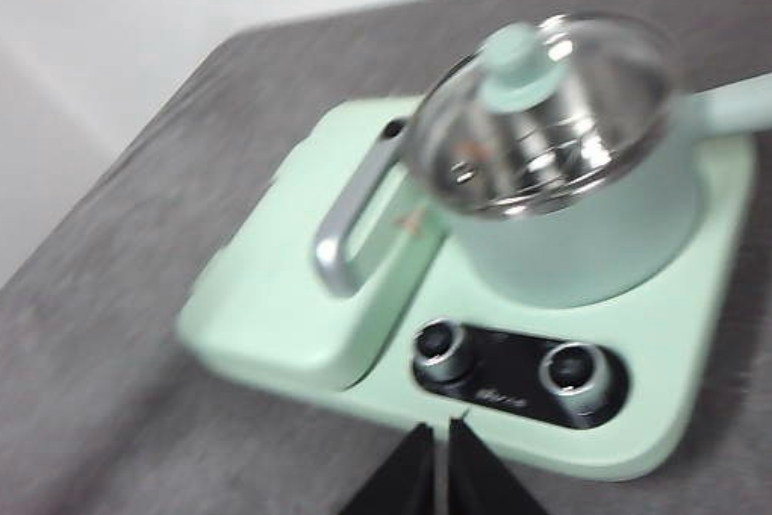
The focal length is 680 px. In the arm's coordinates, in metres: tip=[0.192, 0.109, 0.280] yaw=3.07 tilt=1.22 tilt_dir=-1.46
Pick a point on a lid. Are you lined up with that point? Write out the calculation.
Lid: pixel (547, 109)
Going straight down, the gripper lands: below the image
Offset right in the image ≈ 0.014 m
Offset up in the image ≈ 0.279 m
Image right, in the arm's axes = (cos(yaw), sin(yaw)) = (cos(3.07), sin(3.07)) = (-0.997, 0.072)
Image up, in the arm's axes = (-sin(yaw), cos(yaw)) = (-0.072, -0.997)
Move = offset right × image right + offset up × image up = 0.014 × (-0.997, 0.072) + 0.279 × (-0.072, -0.997) = (-0.034, -0.277) m
New position = tip + move = (0.192, 0.109) + (-0.034, -0.277) = (0.158, -0.168) m
Length of the move = √((-0.034)² + (-0.277)²) = 0.279 m
Lined up (within 0.02 m)? 0.279 ≥ 0.02, so no
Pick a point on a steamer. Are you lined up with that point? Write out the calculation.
Steamer: pixel (592, 230)
Going straight down, the gripper lands: below the image
Offset right in the image ≈ 0.019 m
Offset up in the image ≈ 0.200 m
Image right, in the arm's axes = (cos(yaw), sin(yaw)) = (cos(3.07), sin(3.07)) = (-0.997, 0.072)
Image up, in the arm's axes = (-sin(yaw), cos(yaw)) = (-0.072, -0.997)
Move = offset right × image right + offset up × image up = 0.019 × (-0.997, 0.072) + 0.200 × (-0.072, -0.997) = (-0.033, -0.198) m
New position = tip + move = (0.192, 0.109) + (-0.033, -0.198) = (0.159, -0.089) m
Length of the move = √((-0.033)² + (-0.198)²) = 0.201 m
Lined up (within 0.02 m)? 0.201 ≥ 0.02, so no
